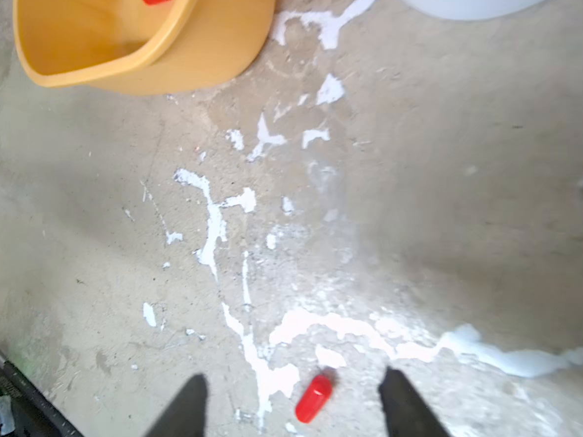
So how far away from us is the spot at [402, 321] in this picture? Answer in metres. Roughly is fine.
Estimated at 0.15 m.
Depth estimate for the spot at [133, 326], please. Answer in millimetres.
Looks like 256 mm.
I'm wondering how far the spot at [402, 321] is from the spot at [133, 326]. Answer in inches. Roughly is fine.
8 in
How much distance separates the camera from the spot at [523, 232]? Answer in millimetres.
Somewhere near 128 mm.
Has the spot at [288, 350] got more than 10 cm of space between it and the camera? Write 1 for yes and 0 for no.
1
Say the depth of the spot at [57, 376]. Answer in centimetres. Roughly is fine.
Around 32 cm.
